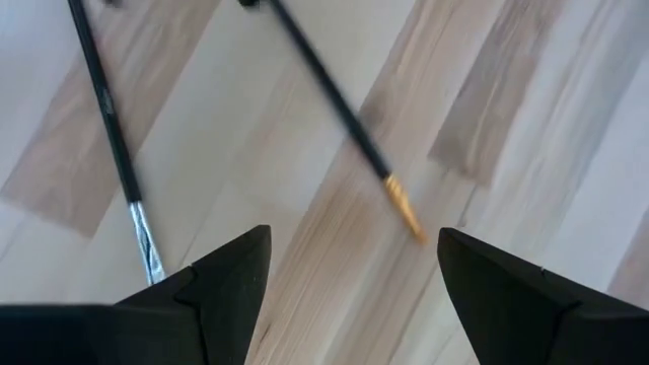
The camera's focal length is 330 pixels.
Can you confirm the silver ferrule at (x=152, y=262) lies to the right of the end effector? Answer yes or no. no
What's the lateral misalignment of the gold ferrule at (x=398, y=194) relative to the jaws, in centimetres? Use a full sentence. The left-right offset of the gold ferrule at (x=398, y=194) with respect to the end effector is 2.8 centimetres right.
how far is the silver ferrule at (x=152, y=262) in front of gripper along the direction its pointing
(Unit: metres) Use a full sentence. In the gripper's forward direction, the gap from the tips to the silver ferrule at (x=152, y=262) measures 0.043 metres.
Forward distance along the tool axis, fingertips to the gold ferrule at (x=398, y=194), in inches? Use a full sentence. To be level with the gold ferrule at (x=398, y=194), the gripper must still advance 2.6 inches.
